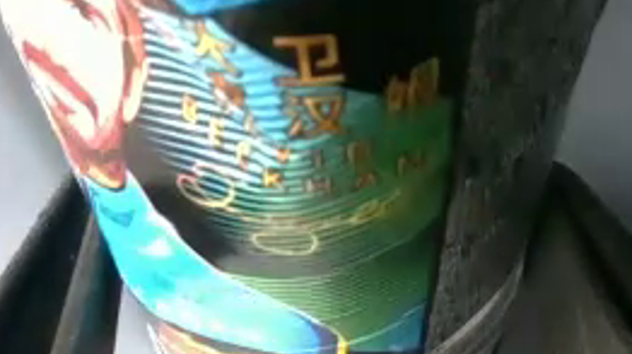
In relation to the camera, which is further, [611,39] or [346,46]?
[611,39]

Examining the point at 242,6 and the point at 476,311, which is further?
the point at 476,311

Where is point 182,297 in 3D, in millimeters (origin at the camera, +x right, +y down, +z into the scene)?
(-16, 14, 93)

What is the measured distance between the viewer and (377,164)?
7.2cm

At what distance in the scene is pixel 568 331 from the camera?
0.107 meters

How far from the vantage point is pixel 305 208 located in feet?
0.245

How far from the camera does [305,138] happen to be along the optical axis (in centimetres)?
6.8

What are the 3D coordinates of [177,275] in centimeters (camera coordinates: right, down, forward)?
(-1.6, 1.1, 8.8)

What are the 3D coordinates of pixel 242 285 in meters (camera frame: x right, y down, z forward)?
(-0.008, 0.012, 0.086)

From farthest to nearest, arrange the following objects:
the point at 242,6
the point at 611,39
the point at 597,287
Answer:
the point at 611,39
the point at 597,287
the point at 242,6

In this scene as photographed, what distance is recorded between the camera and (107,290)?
105mm

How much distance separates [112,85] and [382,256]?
1.30 inches

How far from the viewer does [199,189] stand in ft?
0.243

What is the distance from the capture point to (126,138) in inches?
2.85

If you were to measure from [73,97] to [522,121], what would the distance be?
0.142ft

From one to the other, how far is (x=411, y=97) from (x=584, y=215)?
0.054 meters

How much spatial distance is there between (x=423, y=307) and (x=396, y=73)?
0.039 m

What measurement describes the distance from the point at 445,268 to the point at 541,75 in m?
0.026

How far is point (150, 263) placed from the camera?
9.0 centimetres

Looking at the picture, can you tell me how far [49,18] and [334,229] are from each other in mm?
33

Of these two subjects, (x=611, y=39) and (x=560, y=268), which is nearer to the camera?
(x=560, y=268)

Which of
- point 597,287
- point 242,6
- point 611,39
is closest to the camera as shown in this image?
point 242,6

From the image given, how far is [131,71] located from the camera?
2.57 inches
